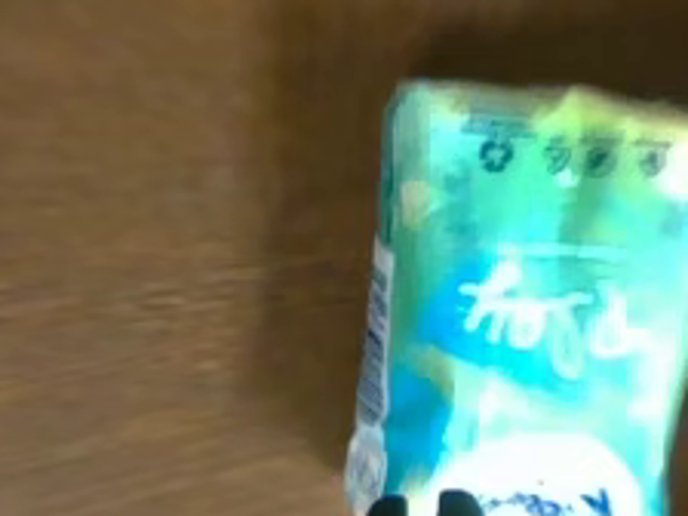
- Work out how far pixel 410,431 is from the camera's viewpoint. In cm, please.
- about 15.3 cm
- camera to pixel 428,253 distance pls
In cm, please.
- about 14.5 cm
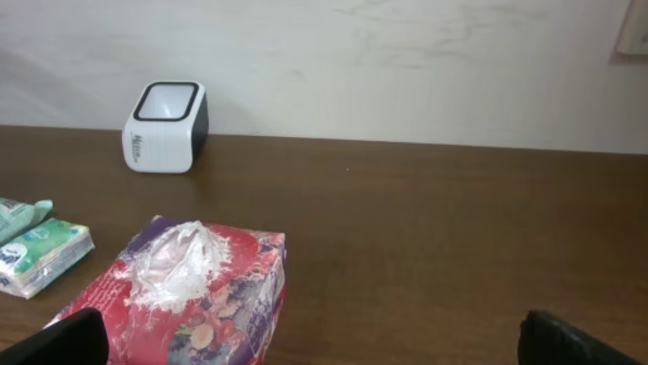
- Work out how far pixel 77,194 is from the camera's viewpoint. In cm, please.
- about 47.2 cm
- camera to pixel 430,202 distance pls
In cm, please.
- about 47.7 cm
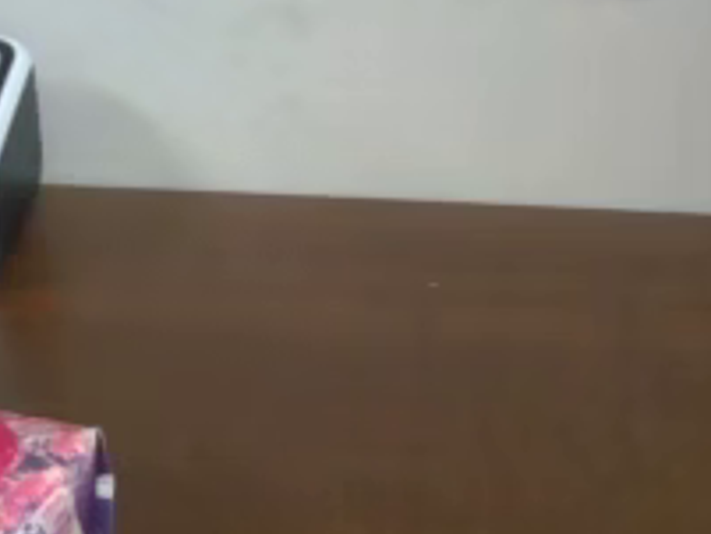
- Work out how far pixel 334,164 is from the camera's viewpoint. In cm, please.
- about 63.6 cm
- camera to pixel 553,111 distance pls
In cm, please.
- about 61.4 cm
